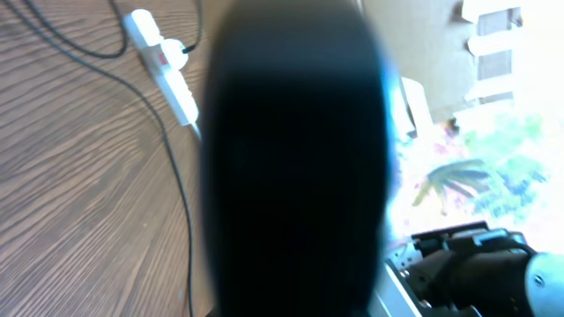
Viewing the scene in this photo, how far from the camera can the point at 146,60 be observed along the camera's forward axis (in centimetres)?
48.5

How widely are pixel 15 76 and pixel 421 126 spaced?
1.010 metres

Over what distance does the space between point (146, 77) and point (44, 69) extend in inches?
7.31

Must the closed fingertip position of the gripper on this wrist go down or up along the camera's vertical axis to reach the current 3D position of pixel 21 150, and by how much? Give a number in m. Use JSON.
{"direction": "up", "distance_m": 0.042}

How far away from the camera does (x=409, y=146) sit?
1.014 m

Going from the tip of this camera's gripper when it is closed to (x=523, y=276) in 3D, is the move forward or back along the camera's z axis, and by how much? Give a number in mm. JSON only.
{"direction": "forward", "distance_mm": 84}

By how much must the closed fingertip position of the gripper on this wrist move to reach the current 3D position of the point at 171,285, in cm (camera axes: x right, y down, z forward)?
(-15.7, 14.5, 30.7)

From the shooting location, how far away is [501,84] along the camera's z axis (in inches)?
35.19

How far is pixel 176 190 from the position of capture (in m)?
0.476

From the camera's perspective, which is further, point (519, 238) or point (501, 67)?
point (501, 67)

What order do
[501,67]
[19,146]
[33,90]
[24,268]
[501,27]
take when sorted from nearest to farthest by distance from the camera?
[24,268], [19,146], [33,90], [501,27], [501,67]

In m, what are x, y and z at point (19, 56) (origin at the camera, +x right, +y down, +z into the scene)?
(-0.261, -0.102, 0.281)

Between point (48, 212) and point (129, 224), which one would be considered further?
point (129, 224)

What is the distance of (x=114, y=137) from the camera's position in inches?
14.65

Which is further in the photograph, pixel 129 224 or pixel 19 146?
pixel 129 224

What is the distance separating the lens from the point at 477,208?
3.730 ft

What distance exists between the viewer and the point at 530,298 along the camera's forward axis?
172 mm

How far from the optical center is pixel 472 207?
113.6 cm

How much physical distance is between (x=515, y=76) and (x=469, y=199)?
0.481 m

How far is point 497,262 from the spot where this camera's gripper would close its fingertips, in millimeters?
186

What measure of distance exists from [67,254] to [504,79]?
3.746 feet

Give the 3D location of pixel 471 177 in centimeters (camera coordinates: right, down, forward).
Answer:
(71.1, 6.9, 106.9)

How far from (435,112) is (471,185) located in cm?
36.2

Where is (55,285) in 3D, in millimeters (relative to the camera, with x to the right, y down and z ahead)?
(-205, 114, 255)

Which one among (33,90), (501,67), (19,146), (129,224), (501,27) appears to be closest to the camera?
(19,146)

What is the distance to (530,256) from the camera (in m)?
0.189

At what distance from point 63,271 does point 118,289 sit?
0.821 feet
